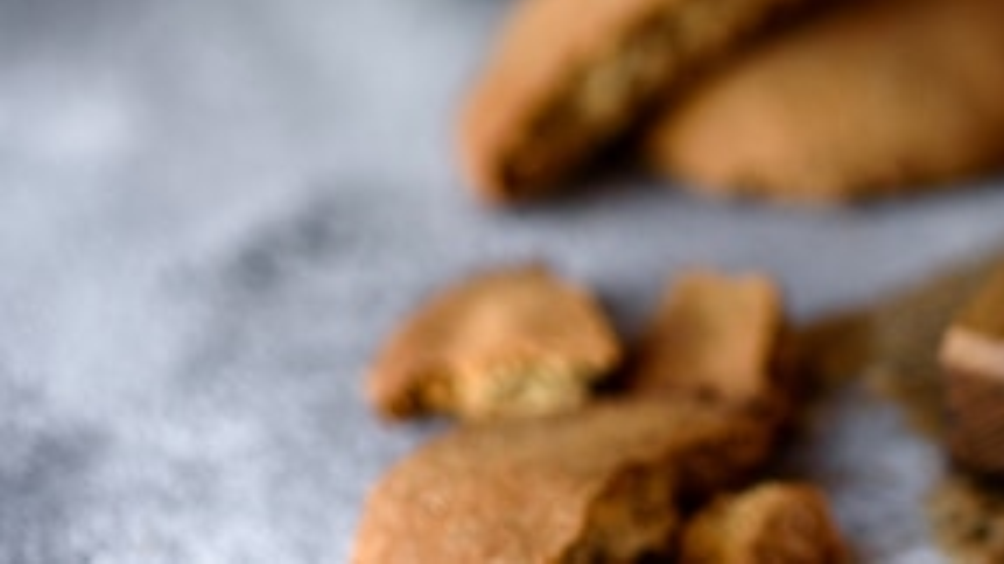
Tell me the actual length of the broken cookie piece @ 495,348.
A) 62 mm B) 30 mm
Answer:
B) 30 mm
